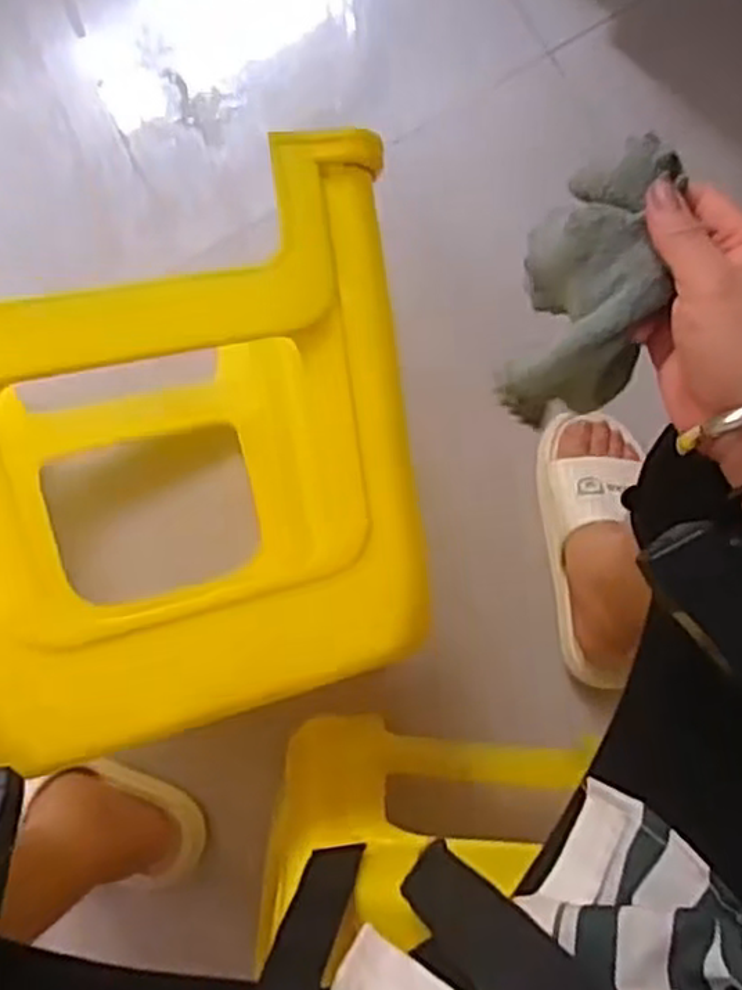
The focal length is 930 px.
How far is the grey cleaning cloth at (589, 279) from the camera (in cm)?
43.2
